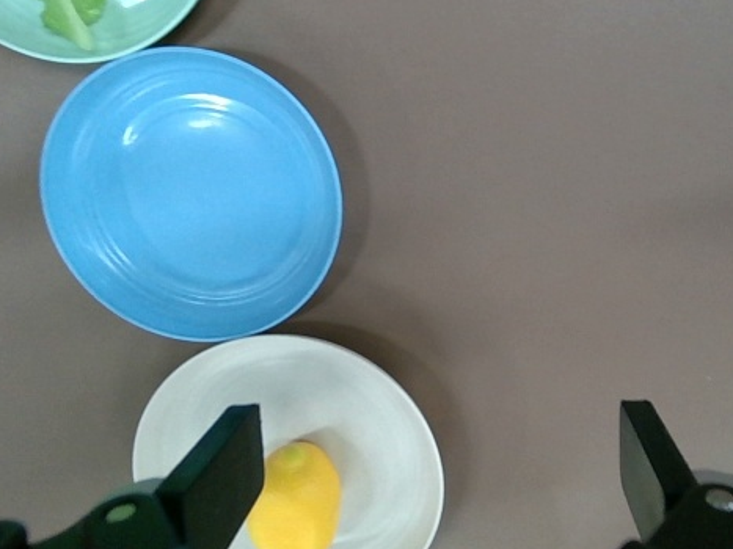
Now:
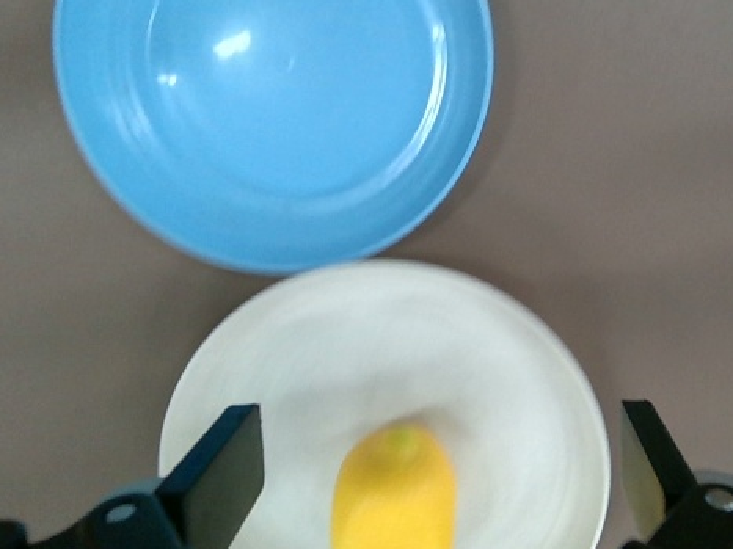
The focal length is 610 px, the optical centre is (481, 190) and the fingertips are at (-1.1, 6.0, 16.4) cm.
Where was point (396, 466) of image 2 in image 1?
[287, 473]
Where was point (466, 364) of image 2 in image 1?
[348, 398]
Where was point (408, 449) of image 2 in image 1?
[298, 461]
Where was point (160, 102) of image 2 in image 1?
[118, 222]
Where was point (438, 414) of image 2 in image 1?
[329, 434]
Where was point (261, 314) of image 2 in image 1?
[199, 366]
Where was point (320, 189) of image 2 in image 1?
[236, 279]
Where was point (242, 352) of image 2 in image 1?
[187, 394]
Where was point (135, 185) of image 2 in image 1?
[102, 283]
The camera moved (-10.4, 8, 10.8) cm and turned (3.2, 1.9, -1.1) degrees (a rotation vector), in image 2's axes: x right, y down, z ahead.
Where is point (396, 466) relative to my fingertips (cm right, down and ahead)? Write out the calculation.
In image 1: (287, 473)
Lens distortion: small
Without the rotation = (287, 473) rotated by (-3.2, -1.9, 1.1) degrees = (253, 515)
Shift in x = 253 - 396 = -143 px
Pixels from centre = 253 - 481 = -228 px
Depth = (focal length × move right - pixels from centre × move ahead) / shift = (610 × (-10.4) - (-228) × 10.8) / (-143) = (-6344 - (-2462.4)) / (-143) = -3881.6 / (-143) = 27.1 cm
Right of the camera = (x - centre x) × depth / focal length = (396 - 481) × 27.1 / 610 = -3.8 cm
Down from the camera = (y - centre y) × depth / focal length = (466 - 190) × 27.1 / 610 = 12.3 cm
Offset = (right, down, depth) - fingertips = (-3.8, 12.3, 27.1) - (-1.1, 6.0, 16.4) = (-2.7, 6.3, 10.7) cm
Is that point where the fingertips would close? no
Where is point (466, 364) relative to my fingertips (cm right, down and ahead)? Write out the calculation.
In image 1: (348, 398)
Lens distortion: small
Without the rotation = (348, 398) rotated by (-3.2, -1.9, 1.1) degrees = (319, 436)
Shift in x = 319 - 466 = -147 px
Pixels from centre = 319 - 481 = -162 px
Depth = (focal length × move right - pixels from centre × move ahead) / shift = (610 × (-10.4) - (-162) × 10.8) / (-147) = (-6344 - (-1749.6)) / (-147) = -4594.4 / (-147) = 31.3 cm
Right of the camera = (x - centre x) × depth / focal length = (466 - 481) × 31.3 / 610 = -0.8 cm
Down from the camera = (y - centre y) × depth / focal length = (364 - 190) × 31.3 / 610 = 8.9 cm
Offset = (right, down, depth) - fingertips = (-0.8, 8.9, 31.3) - (-1.1, 6.0, 16.4) = (0.3, 2.9, 14.9) cm
Is that point where the fingertips would close? no
